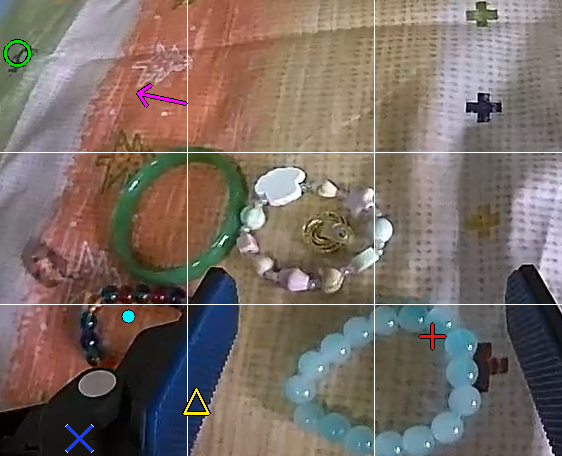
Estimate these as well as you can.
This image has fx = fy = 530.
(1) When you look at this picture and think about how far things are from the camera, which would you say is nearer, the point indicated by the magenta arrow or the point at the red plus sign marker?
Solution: Going with the point at the red plus sign marker.
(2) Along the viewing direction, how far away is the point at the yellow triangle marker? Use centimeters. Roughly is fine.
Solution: The point at the yellow triangle marker sits about 10 centimetres away.
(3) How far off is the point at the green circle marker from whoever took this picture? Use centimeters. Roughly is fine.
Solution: 37 centimetres from the camera.
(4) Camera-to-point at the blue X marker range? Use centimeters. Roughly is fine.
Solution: The camera is 7 centimetres from the point at the blue X marker.
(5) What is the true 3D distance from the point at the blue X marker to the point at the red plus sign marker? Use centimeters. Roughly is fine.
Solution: Around 14 centimetres.
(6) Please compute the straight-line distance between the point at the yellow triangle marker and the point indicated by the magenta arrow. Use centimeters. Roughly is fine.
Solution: Close to 24 centimetres.
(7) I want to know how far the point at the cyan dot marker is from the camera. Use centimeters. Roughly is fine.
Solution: 24 centimetres, roughly.
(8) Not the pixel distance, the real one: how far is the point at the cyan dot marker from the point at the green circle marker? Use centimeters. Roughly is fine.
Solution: The distance is about 26 centimetres.
